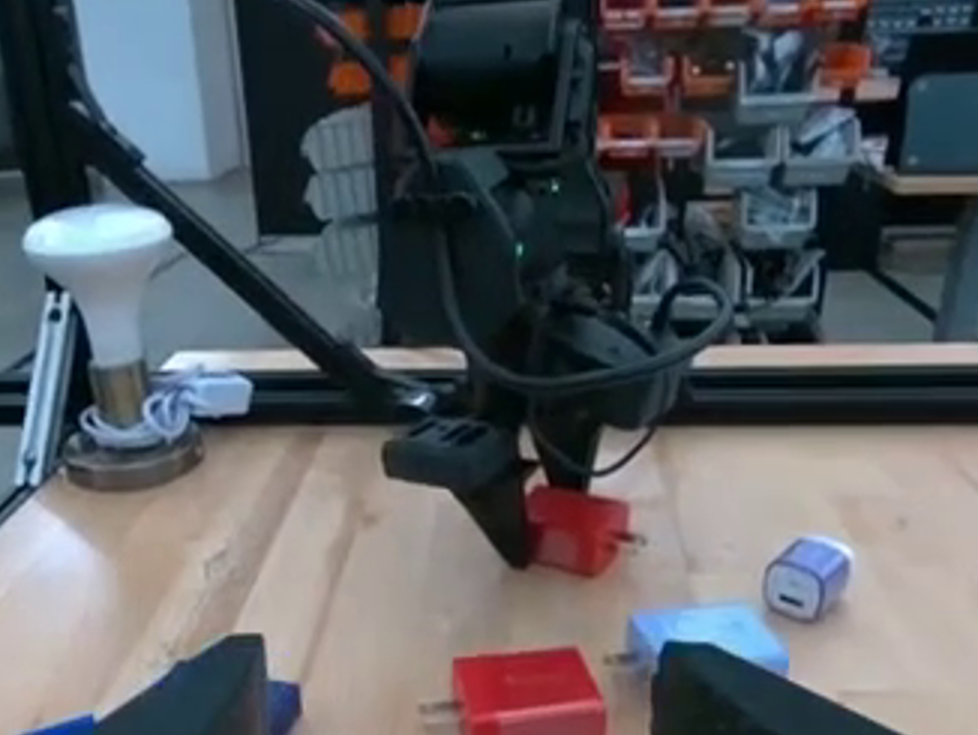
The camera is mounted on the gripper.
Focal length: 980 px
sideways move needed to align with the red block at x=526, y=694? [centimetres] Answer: Right 5.4 centimeters
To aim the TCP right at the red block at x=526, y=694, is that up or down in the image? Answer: Down
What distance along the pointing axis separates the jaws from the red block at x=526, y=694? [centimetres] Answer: 24.6 centimeters
